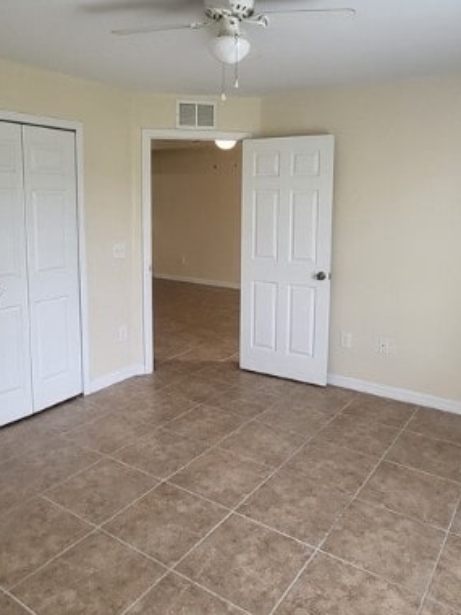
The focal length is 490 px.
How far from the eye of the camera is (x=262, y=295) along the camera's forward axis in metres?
4.35

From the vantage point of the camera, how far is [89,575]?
2227 millimetres

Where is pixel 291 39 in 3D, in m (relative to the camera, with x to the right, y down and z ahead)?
(0.34, -1.48, 2.50)

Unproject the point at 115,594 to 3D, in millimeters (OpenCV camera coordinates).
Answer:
(-459, 1132, 2124)

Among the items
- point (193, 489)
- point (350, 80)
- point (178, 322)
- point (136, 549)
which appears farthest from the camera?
point (178, 322)

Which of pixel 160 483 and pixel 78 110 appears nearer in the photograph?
pixel 160 483

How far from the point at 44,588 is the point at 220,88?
3.36m

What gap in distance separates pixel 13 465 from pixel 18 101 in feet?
7.63

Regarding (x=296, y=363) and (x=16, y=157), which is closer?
(x=16, y=157)

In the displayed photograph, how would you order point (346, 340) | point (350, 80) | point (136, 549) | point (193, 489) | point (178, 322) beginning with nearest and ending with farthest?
1. point (136, 549)
2. point (193, 489)
3. point (350, 80)
4. point (346, 340)
5. point (178, 322)

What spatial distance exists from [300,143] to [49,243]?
2097 mm

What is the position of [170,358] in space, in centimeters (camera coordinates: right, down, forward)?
(-59, 46, 499)

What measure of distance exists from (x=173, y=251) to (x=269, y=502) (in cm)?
643

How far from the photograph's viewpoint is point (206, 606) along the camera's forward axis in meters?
2.07

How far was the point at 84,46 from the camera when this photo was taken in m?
2.74

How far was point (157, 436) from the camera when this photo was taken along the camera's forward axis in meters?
3.42

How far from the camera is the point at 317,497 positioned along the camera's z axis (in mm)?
2750

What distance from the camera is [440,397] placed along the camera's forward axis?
149 inches

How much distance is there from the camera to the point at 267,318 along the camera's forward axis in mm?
4374

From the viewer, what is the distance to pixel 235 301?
7326 millimetres

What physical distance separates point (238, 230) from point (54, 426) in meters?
4.98

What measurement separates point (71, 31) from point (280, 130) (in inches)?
80.6
